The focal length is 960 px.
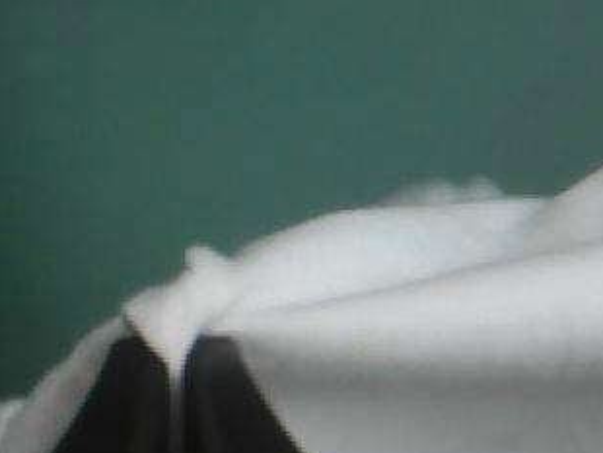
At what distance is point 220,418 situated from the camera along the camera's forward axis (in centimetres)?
9.5

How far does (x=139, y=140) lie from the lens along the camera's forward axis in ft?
1.211

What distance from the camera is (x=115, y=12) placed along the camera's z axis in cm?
38.1

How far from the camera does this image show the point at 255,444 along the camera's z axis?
0.092 m

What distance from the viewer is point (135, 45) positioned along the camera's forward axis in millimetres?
381
